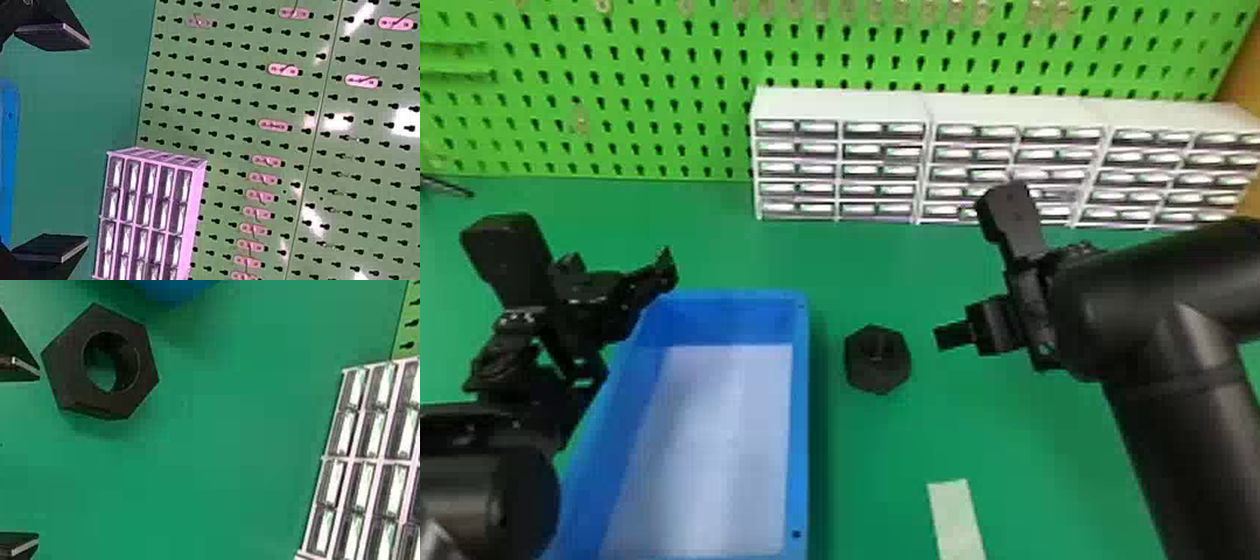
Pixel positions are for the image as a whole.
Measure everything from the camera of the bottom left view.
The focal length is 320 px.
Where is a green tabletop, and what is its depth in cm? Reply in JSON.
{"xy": [195, 498], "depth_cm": 38.7}
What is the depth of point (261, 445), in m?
0.448
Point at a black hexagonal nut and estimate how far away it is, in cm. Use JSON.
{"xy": [70, 388], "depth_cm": 25.2}
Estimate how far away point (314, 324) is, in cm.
50.1
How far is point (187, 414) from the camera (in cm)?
37.4
